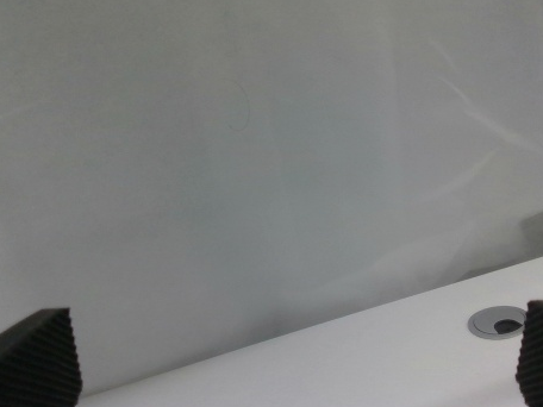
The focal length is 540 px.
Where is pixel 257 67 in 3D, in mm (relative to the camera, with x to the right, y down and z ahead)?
(-14, -140, 550)

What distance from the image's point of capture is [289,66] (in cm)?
55.6

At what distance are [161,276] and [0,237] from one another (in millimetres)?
164

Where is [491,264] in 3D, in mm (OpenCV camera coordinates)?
(268, 75, 659)

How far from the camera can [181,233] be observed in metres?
0.575

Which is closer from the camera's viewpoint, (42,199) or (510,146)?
(42,199)

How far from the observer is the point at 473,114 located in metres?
0.612

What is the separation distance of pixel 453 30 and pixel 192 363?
0.465 meters

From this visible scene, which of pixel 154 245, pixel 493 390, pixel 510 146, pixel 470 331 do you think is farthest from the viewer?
pixel 510 146

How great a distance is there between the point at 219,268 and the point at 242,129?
155 mm

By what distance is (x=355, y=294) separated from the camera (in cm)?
63.2

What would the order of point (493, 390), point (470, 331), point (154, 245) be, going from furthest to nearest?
point (154, 245) > point (470, 331) > point (493, 390)

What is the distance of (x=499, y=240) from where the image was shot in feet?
2.148

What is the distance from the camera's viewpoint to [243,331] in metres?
0.616

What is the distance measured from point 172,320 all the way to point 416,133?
342mm

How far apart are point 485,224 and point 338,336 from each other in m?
0.229

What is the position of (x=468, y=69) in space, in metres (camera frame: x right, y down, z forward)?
(0.219, -0.149, 0.598)

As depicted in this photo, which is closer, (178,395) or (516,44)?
(178,395)

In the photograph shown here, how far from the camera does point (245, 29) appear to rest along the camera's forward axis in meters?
0.540

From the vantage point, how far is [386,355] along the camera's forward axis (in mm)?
515

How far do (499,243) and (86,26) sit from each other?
0.522 meters

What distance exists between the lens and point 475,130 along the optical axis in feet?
2.026

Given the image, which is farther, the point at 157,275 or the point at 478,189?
the point at 478,189
